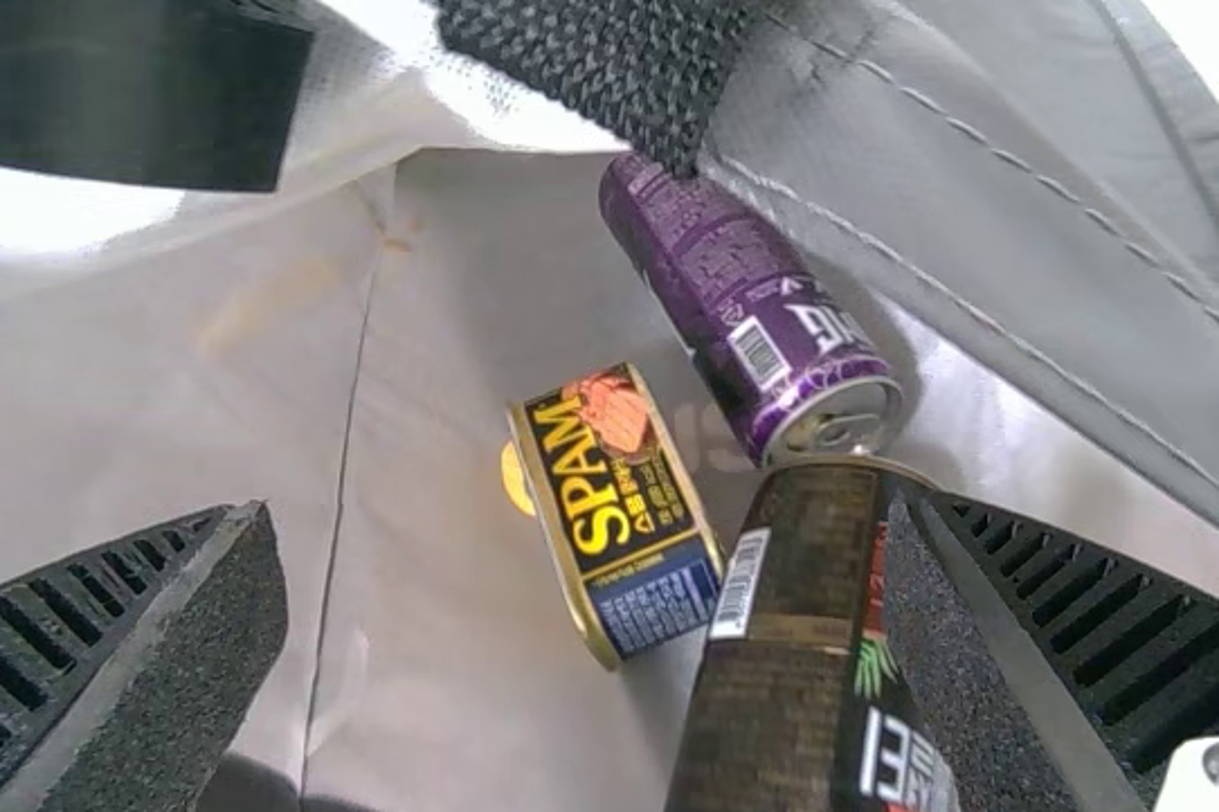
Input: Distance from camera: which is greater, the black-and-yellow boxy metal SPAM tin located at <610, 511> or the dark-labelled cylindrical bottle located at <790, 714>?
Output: black-and-yellow boxy metal SPAM tin
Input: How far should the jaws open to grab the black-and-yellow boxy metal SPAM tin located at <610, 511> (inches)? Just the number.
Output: 1.9
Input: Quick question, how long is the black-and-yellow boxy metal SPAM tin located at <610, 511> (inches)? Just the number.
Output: 3.7
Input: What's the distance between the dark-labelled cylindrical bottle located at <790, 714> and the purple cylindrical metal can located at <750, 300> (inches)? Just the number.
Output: 5.6
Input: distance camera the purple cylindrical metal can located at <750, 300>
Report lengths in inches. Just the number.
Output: 11.8
